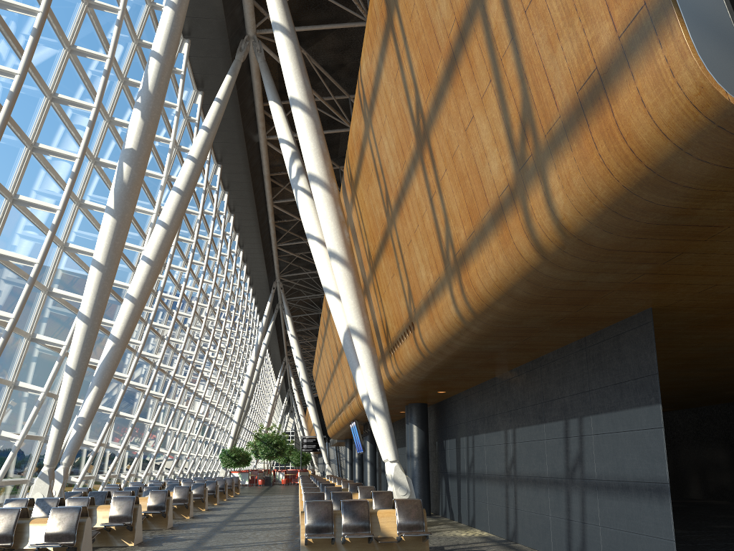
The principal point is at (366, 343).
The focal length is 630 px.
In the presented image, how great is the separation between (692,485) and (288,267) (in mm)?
34378

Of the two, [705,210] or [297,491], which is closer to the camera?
[705,210]

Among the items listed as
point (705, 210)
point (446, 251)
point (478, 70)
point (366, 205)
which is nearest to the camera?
point (705, 210)

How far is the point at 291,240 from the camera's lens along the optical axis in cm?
4435

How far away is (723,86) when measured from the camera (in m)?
3.20

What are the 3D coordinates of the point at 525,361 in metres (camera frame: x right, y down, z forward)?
(2.65, 0.30, 10.54)

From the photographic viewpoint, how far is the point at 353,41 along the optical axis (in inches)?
952

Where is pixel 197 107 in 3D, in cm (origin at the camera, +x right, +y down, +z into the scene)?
(-601, -839, 2239)

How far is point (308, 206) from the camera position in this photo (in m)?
17.3

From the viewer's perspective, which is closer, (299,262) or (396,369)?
(396,369)

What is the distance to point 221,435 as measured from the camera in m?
51.0

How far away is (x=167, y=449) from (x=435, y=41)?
95.0ft

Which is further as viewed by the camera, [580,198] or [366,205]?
[366,205]

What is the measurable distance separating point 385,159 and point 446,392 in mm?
6645

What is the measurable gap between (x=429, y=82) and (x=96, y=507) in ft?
31.1

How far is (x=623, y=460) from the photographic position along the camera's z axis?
7457 mm

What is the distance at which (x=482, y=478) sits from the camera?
13.2 m

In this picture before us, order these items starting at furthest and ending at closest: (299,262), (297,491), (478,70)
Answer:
(299,262)
(297,491)
(478,70)

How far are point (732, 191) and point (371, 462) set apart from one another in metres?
25.9

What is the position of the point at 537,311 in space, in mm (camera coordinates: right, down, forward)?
(1899, -362, 7049)

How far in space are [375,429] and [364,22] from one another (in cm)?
1340

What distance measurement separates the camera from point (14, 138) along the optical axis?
11761 mm

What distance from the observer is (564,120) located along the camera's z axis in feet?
14.9
